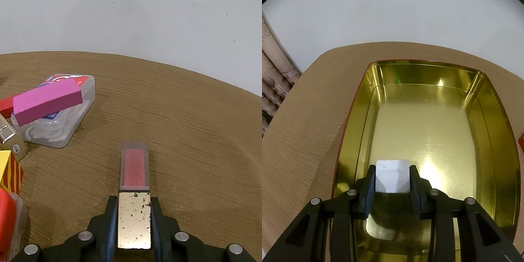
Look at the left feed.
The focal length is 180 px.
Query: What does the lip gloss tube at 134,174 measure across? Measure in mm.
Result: 20 mm
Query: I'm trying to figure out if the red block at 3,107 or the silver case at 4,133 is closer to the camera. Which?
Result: the silver case
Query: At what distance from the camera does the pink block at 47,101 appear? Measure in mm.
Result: 144 mm
